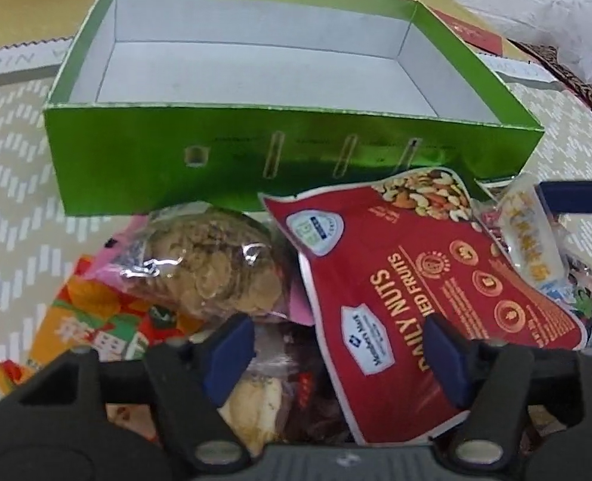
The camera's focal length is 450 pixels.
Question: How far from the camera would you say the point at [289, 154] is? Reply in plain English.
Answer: Looking through the camera, the point at [289, 154] is about 21.5 cm away.

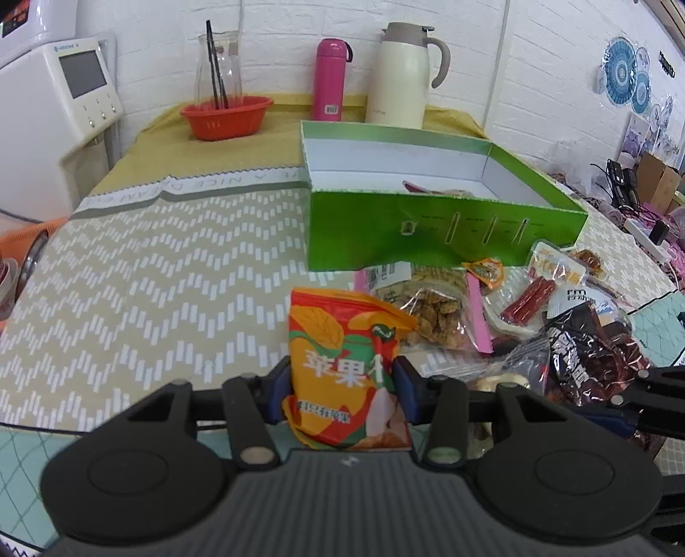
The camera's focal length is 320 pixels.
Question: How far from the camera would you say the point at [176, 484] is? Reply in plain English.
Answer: Looking through the camera, the point at [176, 484] is about 4.5 cm away.

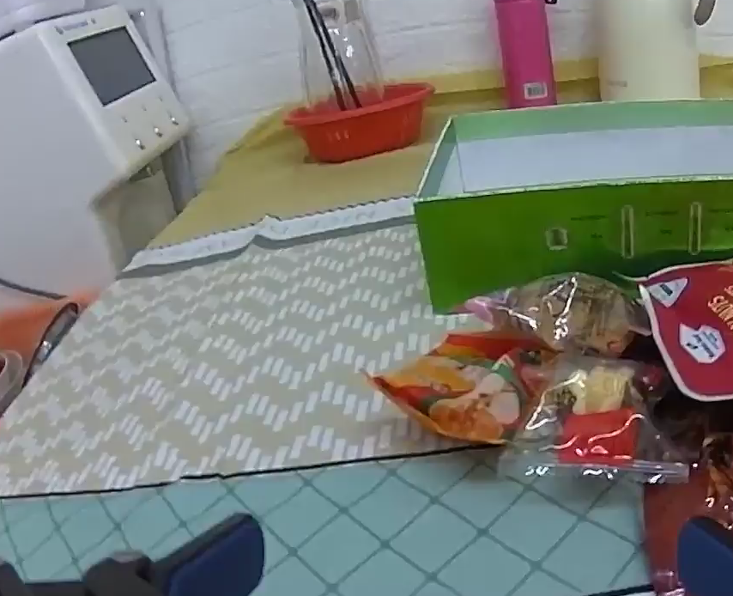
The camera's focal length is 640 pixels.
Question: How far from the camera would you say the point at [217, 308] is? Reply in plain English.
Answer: Looking through the camera, the point at [217, 308] is about 43.9 cm away.

